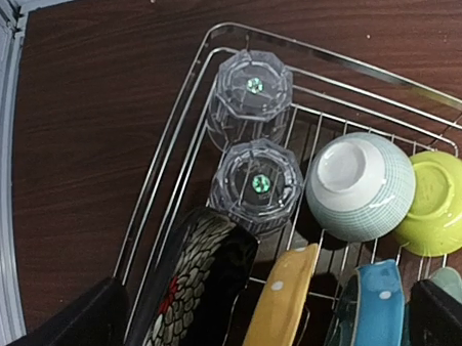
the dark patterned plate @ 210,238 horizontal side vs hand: left
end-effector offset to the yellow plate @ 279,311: 0.007 m right, 0.073 m down and 0.048 m forward
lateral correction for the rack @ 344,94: right
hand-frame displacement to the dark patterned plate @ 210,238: 0.031 m left, 0.043 m down and 0.076 m forward
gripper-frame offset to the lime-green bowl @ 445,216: 0.162 m right, 0.103 m down and 0.158 m forward
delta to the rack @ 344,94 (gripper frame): 0.097 m right, 0.053 m down and 0.340 m forward
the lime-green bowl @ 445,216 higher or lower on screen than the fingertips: higher
